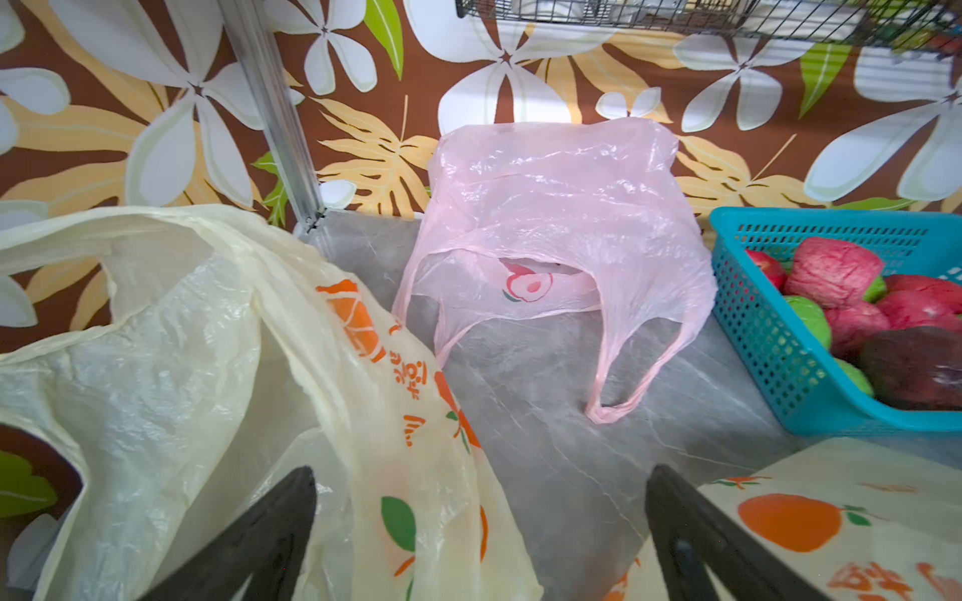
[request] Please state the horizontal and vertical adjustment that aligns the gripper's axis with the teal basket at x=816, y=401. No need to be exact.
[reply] right by 30 centimetres and down by 12 centimetres
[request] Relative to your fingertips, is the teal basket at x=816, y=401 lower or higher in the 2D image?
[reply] higher
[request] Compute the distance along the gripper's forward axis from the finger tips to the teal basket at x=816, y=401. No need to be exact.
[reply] 16 centimetres
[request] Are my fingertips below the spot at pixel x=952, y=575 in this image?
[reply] no
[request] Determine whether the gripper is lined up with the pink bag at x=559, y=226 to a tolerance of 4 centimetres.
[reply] no
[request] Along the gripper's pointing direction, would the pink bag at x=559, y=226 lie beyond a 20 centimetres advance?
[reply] yes
